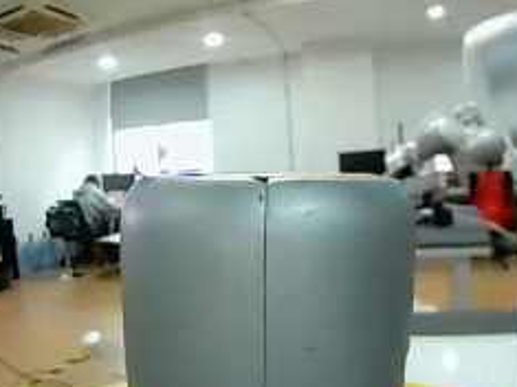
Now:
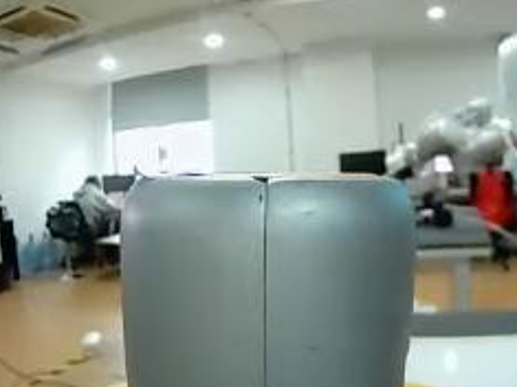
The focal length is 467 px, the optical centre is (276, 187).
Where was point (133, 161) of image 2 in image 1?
[132, 161]
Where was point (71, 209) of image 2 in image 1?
[71, 209]
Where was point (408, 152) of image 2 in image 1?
[407, 151]
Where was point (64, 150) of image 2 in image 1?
[64, 150]
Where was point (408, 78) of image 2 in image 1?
[407, 77]
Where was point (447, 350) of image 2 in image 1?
[447, 350]
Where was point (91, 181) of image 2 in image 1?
[90, 180]
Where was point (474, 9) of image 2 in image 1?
[473, 9]
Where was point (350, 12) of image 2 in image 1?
[350, 11]
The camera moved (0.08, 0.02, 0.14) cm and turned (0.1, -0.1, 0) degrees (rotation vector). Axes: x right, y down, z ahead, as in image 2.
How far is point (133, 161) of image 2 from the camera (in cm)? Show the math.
In image 1: (132, 161)
Lens distortion: too large to triangulate
Depth ~ 540.3 cm
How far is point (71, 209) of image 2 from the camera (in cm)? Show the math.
In image 1: (71, 209)
Lens distortion: too large to triangulate
Depth ~ 494.6 cm
